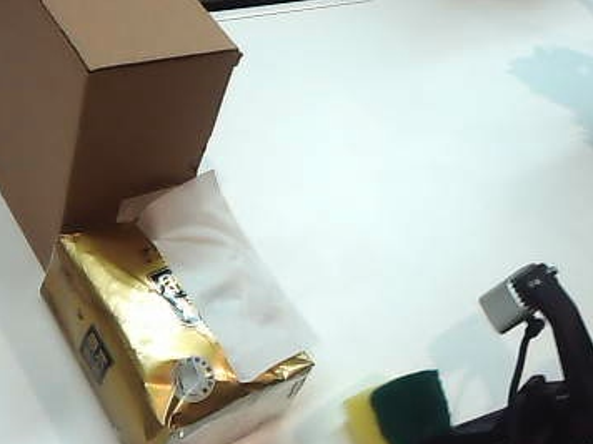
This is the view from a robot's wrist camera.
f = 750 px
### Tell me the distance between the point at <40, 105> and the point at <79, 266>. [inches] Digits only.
3.6

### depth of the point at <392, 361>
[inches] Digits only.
20.9

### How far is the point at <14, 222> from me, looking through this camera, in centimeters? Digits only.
49.0

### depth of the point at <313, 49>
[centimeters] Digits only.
77.3

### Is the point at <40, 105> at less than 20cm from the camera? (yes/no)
No

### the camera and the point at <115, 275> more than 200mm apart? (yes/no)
Yes

